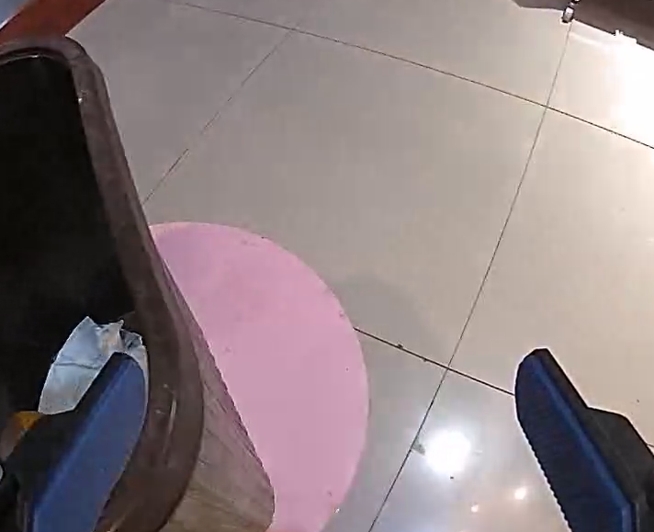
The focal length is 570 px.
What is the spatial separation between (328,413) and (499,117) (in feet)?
2.53

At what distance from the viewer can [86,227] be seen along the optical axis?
1.338ft

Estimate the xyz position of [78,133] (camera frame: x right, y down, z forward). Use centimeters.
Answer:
(-15.6, -8.0, 32.2)

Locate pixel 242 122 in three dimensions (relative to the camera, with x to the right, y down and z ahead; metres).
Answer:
(-0.165, -0.275, 1.058)

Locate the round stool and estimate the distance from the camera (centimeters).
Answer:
(276, 356), 50.1 centimeters

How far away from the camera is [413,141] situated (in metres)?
1.01

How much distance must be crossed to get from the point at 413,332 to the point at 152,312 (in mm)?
668

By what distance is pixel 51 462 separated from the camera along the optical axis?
0.08 meters

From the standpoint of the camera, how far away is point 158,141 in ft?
3.43

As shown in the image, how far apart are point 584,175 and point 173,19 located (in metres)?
1.01

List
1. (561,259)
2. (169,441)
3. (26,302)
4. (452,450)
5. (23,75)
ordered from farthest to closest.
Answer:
(561,259) → (452,450) → (26,302) → (23,75) → (169,441)

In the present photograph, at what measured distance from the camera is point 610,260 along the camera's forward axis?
2.837 ft

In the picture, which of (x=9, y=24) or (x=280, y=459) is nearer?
(x=280, y=459)

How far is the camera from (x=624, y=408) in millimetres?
742

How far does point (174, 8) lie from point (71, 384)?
114.6 cm

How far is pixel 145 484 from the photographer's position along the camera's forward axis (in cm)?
16.0

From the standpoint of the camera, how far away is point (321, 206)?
94.7 centimetres

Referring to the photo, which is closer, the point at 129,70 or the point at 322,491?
the point at 322,491
